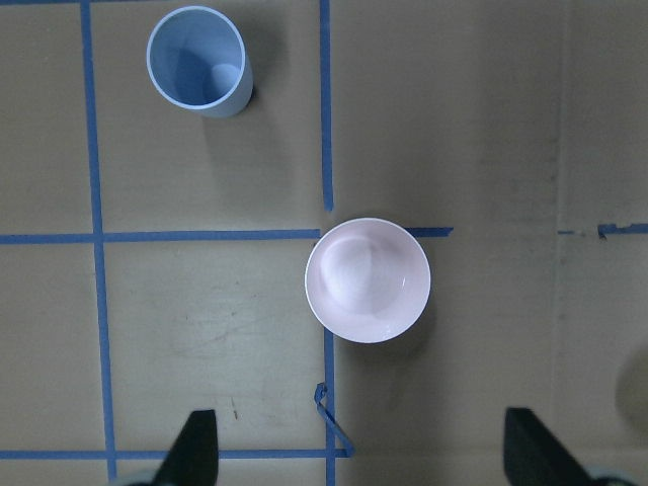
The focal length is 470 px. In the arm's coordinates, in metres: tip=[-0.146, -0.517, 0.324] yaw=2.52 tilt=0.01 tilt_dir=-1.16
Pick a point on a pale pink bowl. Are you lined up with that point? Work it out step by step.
Pale pink bowl: pixel (367, 280)
Going straight down, the gripper lands at: (343, 269)
Error right in the image ≈ 0.025 m
Error up in the image ≈ -0.011 m
Image right, in the arm's axes = (cos(yaw), sin(yaw)) = (cos(2.52), sin(2.52)) = (-0.813, 0.582)
Image up, in the arm's axes = (-sin(yaw), cos(yaw)) = (-0.582, -0.813)
Move = error right × image right + error up × image up = 0.025 × (-0.813, 0.582) + (-0.011) × (-0.582, -0.813) = (-0.014, 0.023) m
Goal = tip + move = (-0.146, -0.517) + (-0.014, 0.023) = (-0.160, -0.494) m
Length of the move = √((-0.014)² + 0.023²) = 0.027 m
Lined up (within 0.02 m)? 0.027 ≥ 0.02, so no
